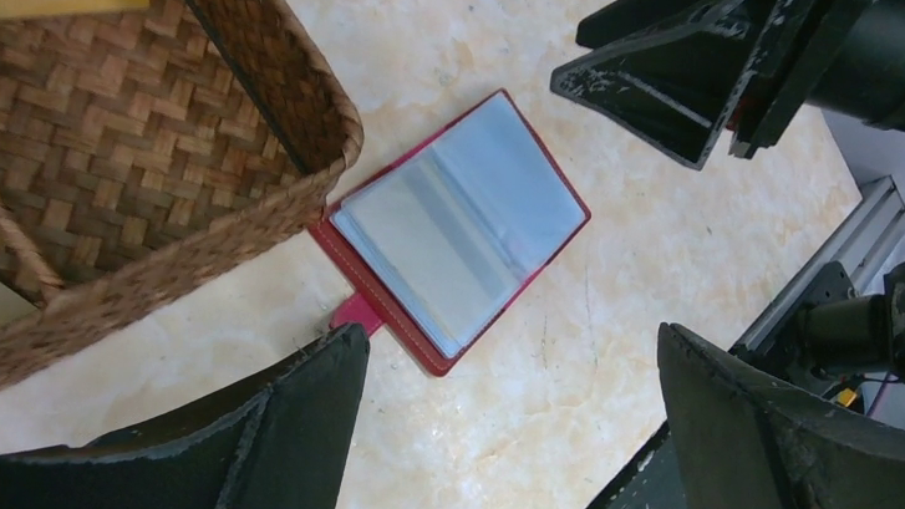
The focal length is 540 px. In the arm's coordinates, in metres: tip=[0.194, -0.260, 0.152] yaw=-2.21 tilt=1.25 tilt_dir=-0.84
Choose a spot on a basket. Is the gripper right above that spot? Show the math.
Basket: at (169, 130)
Going straight down, the gripper lands at: (366, 384)
Error right in the image ≈ -0.102 m
Error up in the image ≈ 0.105 m
Image right, in the arm's axes = (cos(yaw), sin(yaw)) = (cos(-2.21), sin(-2.21)) = (-0.597, -0.803)
Image up, in the arm's axes = (-sin(yaw), cos(yaw)) = (0.803, -0.597)
Move = error right × image right + error up × image up = -0.102 × (-0.597, -0.803) + 0.105 × (0.803, -0.597) = (0.145, 0.019) m
New position = tip + move = (0.194, -0.260) + (0.145, 0.019) = (0.339, -0.241) m
Distance to move = √(0.145² + 0.019²) = 0.146 m
Lined up (within 0.02 m)? 0.146 ≥ 0.02, so no
